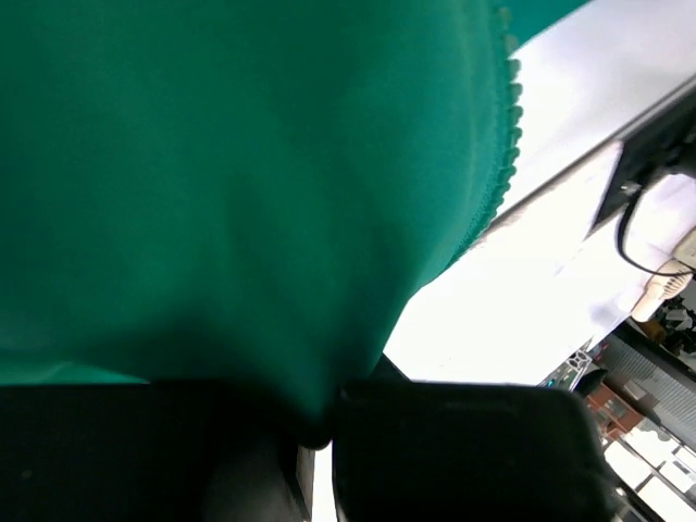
Input: Need to know the nearer one: point (464, 335) or point (214, 261).
Output: point (214, 261)
Input: Based on this photo, what's the distance between the green fabric at (239, 163) and point (388, 204) (cm)?
Output: 3.3 centimetres
Input: What is the depth value of point (178, 62) (cm)?
Output: 8.1 centimetres
Input: 20 centimetres: is the green fabric at (239, 163) farther than that from the camera?
Output: nope
Input: Guess how far point (138, 21) is from the lens. [cm]
Output: 7.8 centimetres
Input: How far are point (138, 21) and point (258, 28) from each other (cm)?
Output: 2.2 centimetres
Input: Estimate the camera's range to point (258, 28). [cm]
Output: 8.4 centimetres
